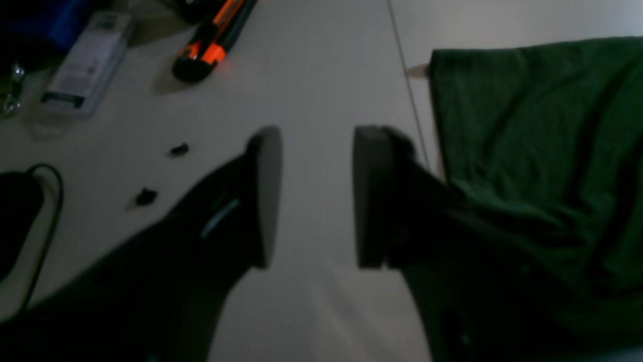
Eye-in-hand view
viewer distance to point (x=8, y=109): 0.341 meters
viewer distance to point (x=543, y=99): 0.296 meters
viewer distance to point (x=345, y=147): 0.299 meters
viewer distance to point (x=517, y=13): 0.335 meters
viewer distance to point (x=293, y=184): 0.291 meters
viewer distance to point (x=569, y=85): 0.299 meters
